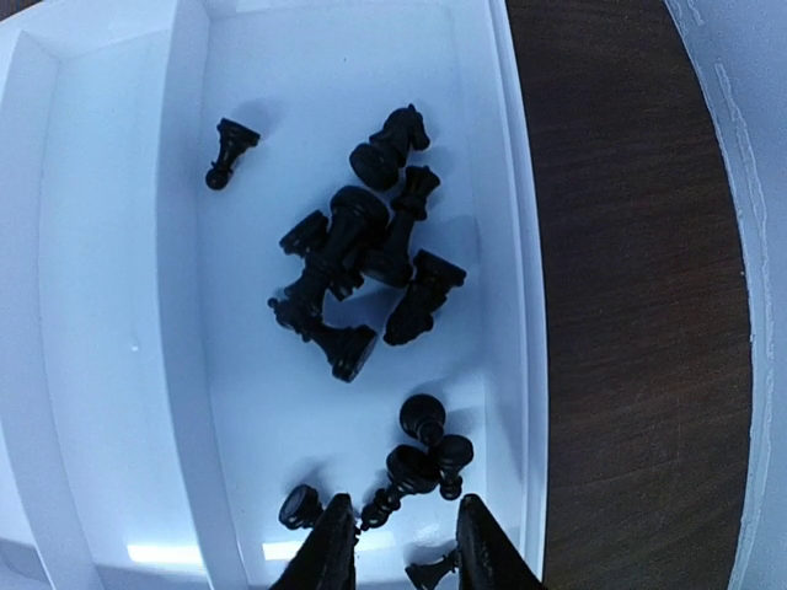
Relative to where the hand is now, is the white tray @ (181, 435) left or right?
left
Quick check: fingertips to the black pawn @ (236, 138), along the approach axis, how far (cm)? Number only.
7.3
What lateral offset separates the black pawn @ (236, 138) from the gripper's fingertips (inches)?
left 2.2
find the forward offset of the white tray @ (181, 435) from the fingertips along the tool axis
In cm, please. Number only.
2.2
